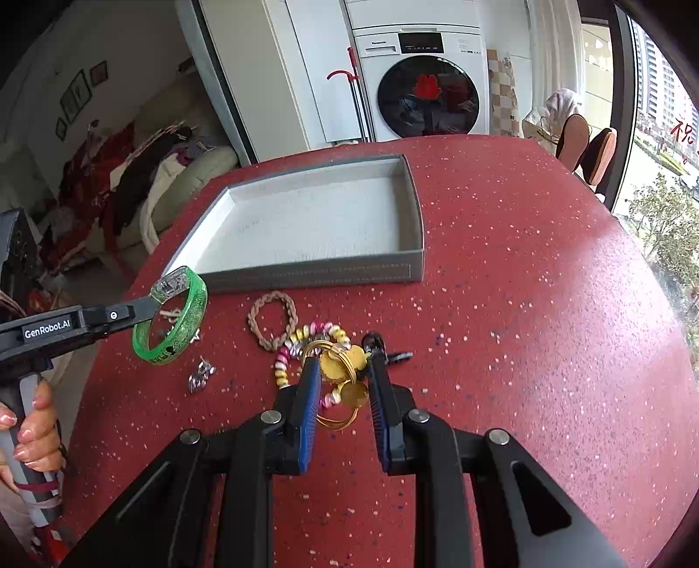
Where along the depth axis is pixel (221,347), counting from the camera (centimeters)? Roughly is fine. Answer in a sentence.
The depth of pixel (221,347) is 23 centimeters.
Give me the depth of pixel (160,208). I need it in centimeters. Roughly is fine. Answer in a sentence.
The camera is separated from pixel (160,208) by 89 centimeters.
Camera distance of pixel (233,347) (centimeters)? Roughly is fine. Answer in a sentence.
Seen from the camera, pixel (233,347) lies at a depth of 23 centimeters.
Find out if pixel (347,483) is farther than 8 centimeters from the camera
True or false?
true
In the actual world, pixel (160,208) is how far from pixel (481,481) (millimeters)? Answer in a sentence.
The direct distance between pixel (160,208) and pixel (481,481) works out to 1231 millimeters.
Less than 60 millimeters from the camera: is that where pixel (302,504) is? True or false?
false
